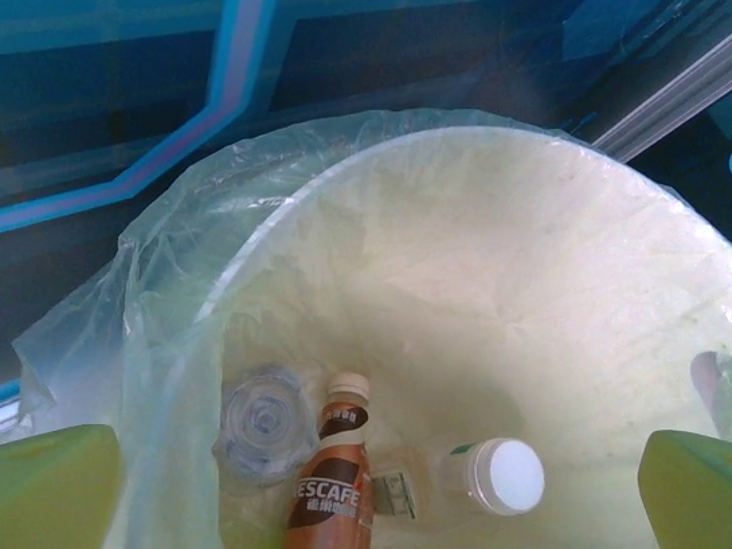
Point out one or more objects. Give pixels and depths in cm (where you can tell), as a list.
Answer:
- brown-labelled bottle (329, 491): 35.6 cm
- bin (507, 250): 26.1 cm
- clear bottle (262, 422)
- white-capped bottle (493, 477): 28.7 cm

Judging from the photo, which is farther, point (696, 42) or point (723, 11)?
point (696, 42)

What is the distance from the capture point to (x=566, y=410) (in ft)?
1.037

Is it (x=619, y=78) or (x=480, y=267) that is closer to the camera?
(x=480, y=267)

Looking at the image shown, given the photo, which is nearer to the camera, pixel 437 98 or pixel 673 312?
pixel 673 312

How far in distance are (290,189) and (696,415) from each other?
9.04 inches

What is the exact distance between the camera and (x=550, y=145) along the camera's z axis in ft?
0.654

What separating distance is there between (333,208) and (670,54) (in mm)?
401

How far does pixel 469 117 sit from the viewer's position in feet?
0.620

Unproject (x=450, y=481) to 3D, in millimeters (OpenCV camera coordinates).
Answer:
(51, 125, 317)

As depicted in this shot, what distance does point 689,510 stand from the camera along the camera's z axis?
7.9 cm

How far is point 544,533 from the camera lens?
0.323m

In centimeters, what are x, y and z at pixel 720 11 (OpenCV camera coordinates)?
(27.3, -20.3, 39.1)

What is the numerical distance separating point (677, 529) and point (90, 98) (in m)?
0.191

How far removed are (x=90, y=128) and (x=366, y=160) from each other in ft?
0.328

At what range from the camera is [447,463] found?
323mm

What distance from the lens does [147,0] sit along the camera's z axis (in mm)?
145

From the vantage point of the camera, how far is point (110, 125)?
186 mm
